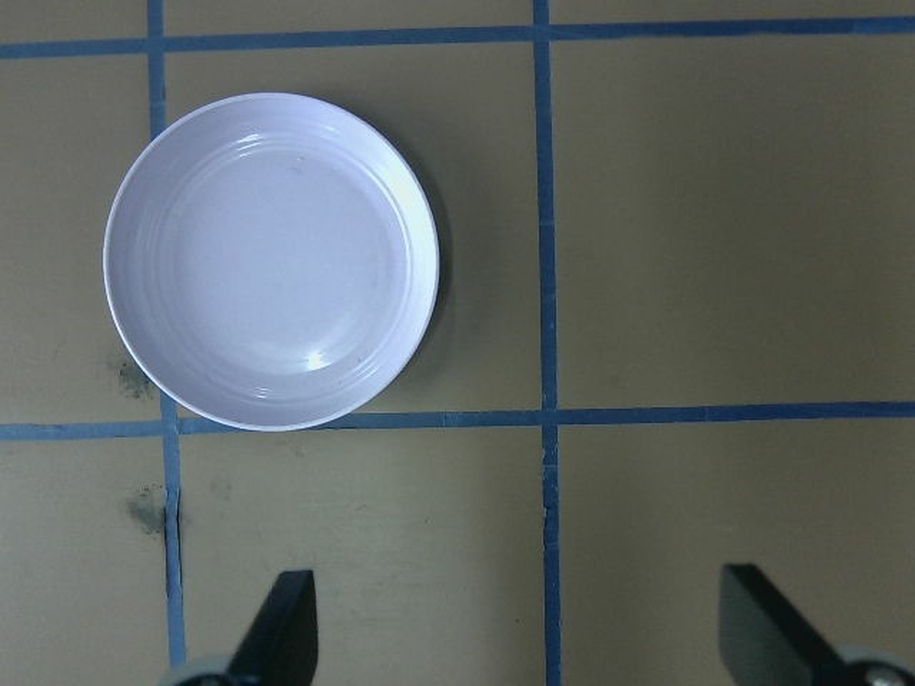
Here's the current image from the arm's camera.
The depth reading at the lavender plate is 16.1 in.
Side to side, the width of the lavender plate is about 7.8 in.
